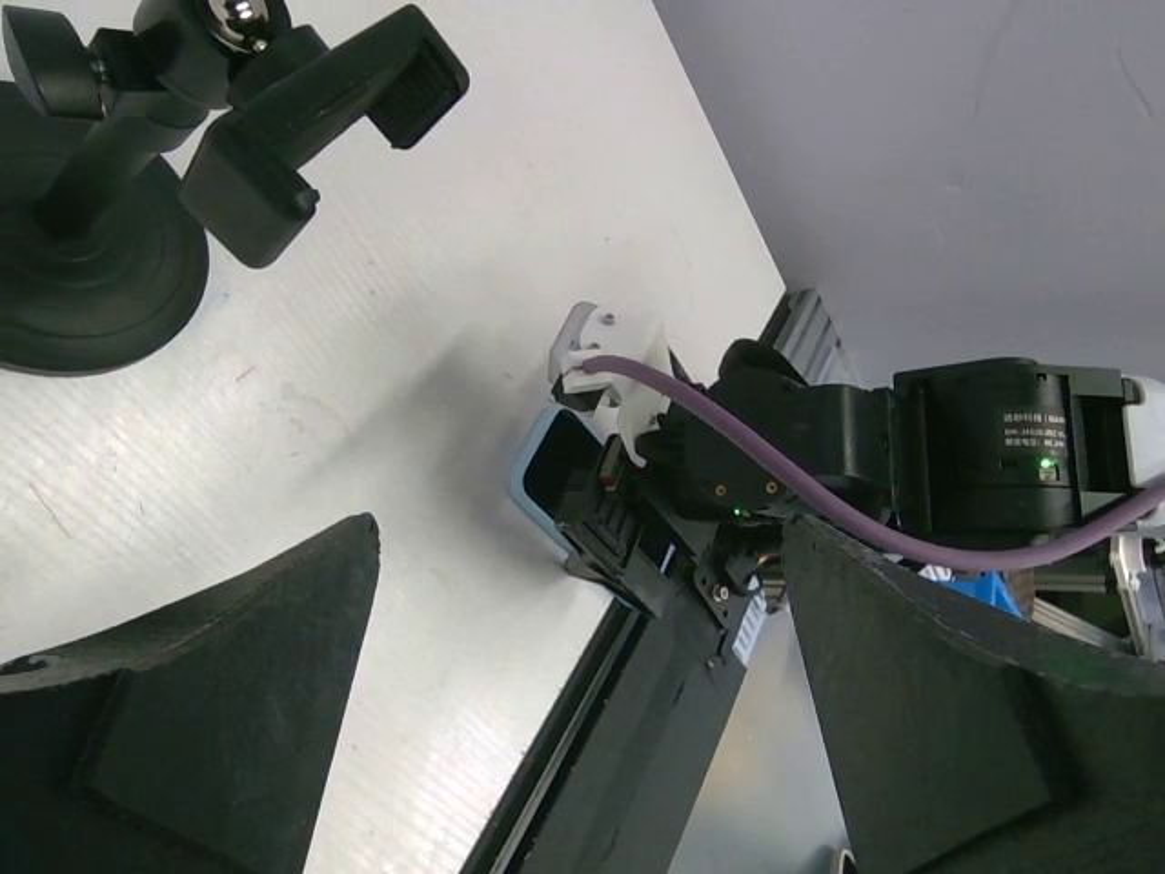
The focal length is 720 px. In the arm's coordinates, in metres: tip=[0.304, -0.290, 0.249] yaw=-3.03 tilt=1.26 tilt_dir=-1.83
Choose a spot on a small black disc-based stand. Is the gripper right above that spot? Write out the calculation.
Small black disc-based stand: at (99, 299)
Where the gripper would land: (174, 563)
Offset right in the image ≈ -0.045 m
Offset up in the image ≈ 0.100 m
Image right, in the arm's axes = (cos(yaw), sin(yaw)) = (cos(-3.03), sin(-3.03)) = (-0.994, -0.111)
Image up, in the arm's axes = (-sin(yaw), cos(yaw)) = (0.111, -0.994)
Move = offset right × image right + offset up × image up = -0.045 × (-0.994, -0.111) + 0.100 × (0.111, -0.994) = (0.056, -0.094) m
Goal = tip + move = (0.304, -0.290) + (0.056, -0.094) = (0.360, -0.384) m
Length of the move = √(0.056² + (-0.094)²) = 0.109 m
Lined up (within 0.02 m)? 0.109 ≥ 0.02, so no
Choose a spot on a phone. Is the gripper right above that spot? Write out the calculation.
Phone: at (565, 445)
Where the gripper would land: (174, 563)
Offset right in the image ≈ 0.221 m
Offset up in the image ≈ 0.083 m
Image right, in the arm's axes = (cos(yaw), sin(yaw)) = (cos(-3.03), sin(-3.03)) = (-0.994, -0.111)
Image up, in the arm's axes = (-sin(yaw), cos(yaw)) = (0.111, -0.994)
Move = offset right × image right + offset up × image up = 0.221 × (-0.994, -0.111) + 0.083 × (0.111, -0.994) = (-0.210, -0.107) m
Goal = tip + move = (0.304, -0.290) + (-0.210, -0.107) = (0.094, -0.397) m
Length of the move = √((-0.210)² + (-0.107)²) = 0.236 m
Lined up (within 0.02 m)? 0.236 ≥ 0.02, so no
